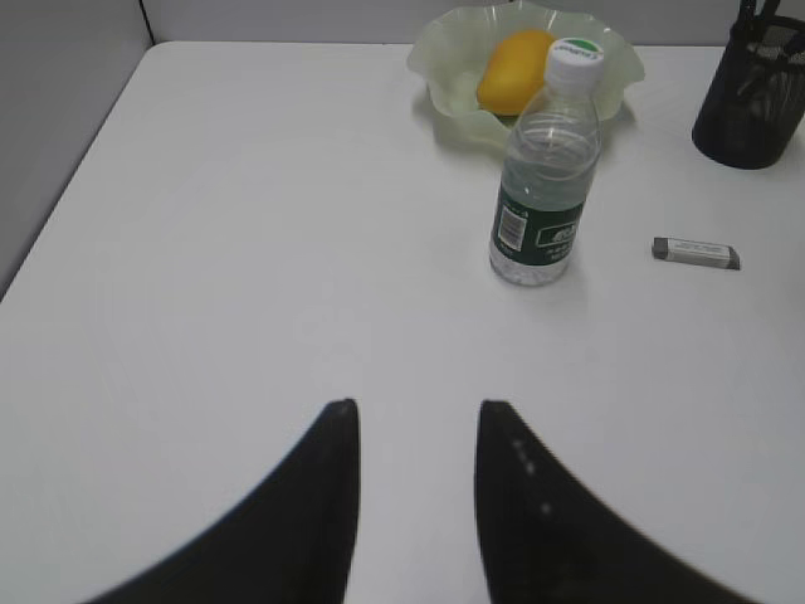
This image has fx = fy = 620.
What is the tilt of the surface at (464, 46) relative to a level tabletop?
roughly 56°
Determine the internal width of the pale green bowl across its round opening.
roughly 19 centimetres
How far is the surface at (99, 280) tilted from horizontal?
roughly 0°
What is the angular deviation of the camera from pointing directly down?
roughly 39°
